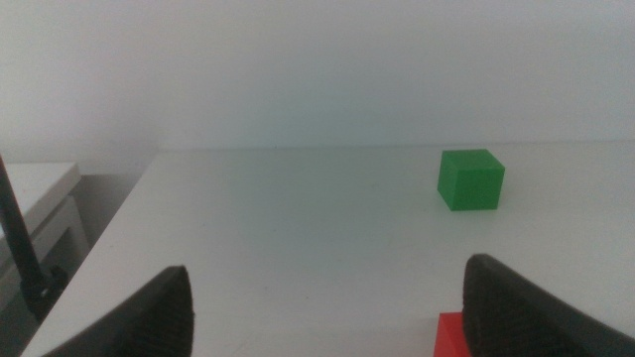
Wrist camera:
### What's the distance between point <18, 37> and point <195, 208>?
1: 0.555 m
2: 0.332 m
2

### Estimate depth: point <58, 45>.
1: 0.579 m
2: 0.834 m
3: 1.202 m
1

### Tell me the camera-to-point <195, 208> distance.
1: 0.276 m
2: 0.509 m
2

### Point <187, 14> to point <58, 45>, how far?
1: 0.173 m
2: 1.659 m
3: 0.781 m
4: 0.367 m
1

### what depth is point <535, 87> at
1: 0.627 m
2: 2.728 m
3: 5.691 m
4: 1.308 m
1

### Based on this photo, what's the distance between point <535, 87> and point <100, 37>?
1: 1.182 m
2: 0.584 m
2

